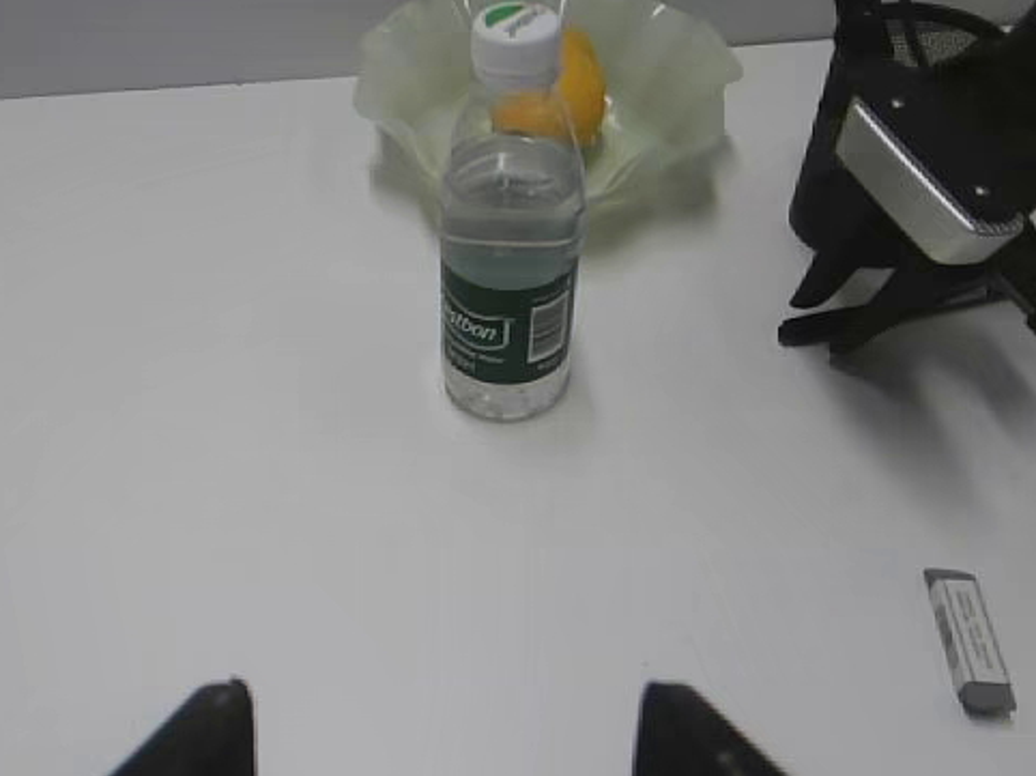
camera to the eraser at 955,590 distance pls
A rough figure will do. 41 centimeters
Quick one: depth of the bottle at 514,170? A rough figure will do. 40 centimeters
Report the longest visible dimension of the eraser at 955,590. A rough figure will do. 6 centimeters
